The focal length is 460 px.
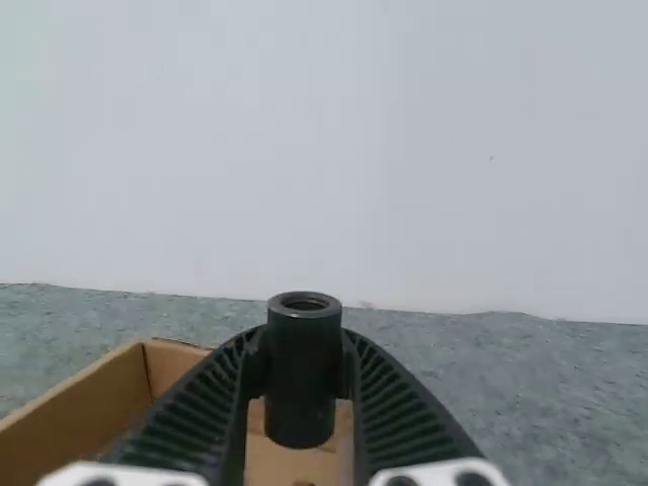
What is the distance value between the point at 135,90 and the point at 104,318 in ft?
0.599

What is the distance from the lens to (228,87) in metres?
0.358

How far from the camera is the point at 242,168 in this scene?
37.7cm

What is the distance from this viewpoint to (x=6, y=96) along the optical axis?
0.375m

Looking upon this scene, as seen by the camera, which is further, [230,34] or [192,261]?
[192,261]

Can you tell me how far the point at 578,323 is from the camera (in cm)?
38.5

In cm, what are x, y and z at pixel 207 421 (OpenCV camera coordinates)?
(-2.4, 3.3, 8.6)

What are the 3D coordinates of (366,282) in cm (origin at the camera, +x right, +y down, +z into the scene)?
(2.7, 3.4, 39.8)

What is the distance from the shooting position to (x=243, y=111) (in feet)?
1.190

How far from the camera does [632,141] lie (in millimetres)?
344

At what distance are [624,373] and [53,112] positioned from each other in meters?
0.474

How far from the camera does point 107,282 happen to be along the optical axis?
420 mm

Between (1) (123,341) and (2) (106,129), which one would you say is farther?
(2) (106,129)

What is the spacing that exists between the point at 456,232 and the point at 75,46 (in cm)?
33.7

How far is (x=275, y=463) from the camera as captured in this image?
8.57 inches

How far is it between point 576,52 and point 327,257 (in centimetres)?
24.3

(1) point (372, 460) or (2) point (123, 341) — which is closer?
(1) point (372, 460)
